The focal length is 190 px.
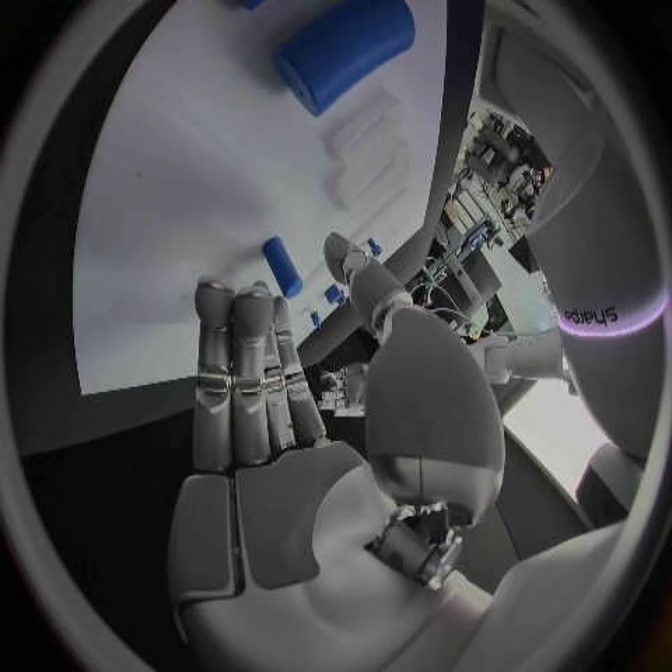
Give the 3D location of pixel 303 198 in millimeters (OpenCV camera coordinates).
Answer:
(-22, -86, 132)

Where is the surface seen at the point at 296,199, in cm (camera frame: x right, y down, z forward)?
(-2.7, -8.3, 12.8)

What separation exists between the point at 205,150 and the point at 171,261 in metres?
0.059

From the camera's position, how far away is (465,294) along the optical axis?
115.1 cm

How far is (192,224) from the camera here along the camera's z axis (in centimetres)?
8.6

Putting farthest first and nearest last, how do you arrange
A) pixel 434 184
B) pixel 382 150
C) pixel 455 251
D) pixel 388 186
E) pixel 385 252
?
pixel 455 251, pixel 385 252, pixel 434 184, pixel 388 186, pixel 382 150

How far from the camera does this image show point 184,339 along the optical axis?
151 mm

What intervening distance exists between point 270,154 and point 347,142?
0.197 feet

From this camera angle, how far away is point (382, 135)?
119 millimetres

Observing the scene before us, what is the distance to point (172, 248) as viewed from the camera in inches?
3.36

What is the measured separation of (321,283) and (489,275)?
4.837ft

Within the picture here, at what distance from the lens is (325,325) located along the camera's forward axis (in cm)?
46.3

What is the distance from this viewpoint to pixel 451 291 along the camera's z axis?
1.193 metres

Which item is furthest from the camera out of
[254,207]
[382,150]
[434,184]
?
[434,184]

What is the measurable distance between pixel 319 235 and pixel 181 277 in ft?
0.426

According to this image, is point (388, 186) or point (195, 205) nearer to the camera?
point (195, 205)

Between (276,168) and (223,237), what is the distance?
51 millimetres

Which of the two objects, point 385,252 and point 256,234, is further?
point 385,252

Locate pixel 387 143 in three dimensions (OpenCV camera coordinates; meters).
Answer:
(0.049, -0.135, 0.128)

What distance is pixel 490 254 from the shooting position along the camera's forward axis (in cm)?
235.8

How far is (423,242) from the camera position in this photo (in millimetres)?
443

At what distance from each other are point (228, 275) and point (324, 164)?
102 mm

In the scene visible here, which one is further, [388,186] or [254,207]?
[388,186]
